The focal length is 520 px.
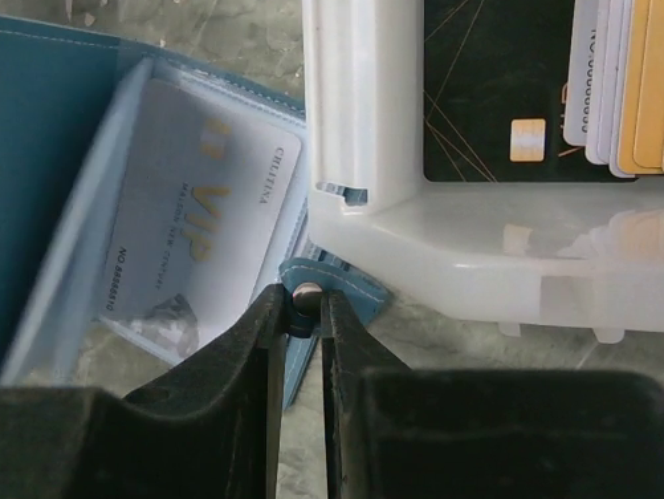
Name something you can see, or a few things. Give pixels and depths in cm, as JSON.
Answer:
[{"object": "whitish VIP card", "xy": [204, 207], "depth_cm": 16.2}, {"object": "white tray", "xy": [342, 69], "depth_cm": 11.6}]

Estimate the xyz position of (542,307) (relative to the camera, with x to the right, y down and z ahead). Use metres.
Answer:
(0.031, 0.008, 0.076)

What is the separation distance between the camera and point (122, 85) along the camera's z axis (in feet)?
0.53

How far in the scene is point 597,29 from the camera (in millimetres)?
119

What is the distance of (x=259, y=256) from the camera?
0.16 m

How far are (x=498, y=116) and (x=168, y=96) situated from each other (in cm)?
9.7

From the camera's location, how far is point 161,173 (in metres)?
0.16

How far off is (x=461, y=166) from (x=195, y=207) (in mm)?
82

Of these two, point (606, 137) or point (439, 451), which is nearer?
point (439, 451)

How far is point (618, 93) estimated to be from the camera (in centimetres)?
11.9

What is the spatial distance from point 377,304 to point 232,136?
0.07 m

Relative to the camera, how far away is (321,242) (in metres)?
0.12

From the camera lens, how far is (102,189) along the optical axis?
16.5 centimetres

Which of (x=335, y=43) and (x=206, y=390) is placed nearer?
(x=206, y=390)

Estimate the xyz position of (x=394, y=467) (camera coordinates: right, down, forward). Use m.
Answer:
(0.004, 0.013, 0.032)

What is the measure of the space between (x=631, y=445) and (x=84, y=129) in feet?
0.54

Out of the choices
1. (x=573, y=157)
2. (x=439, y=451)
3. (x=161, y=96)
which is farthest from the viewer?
(x=161, y=96)

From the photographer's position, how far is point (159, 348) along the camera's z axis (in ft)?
0.59
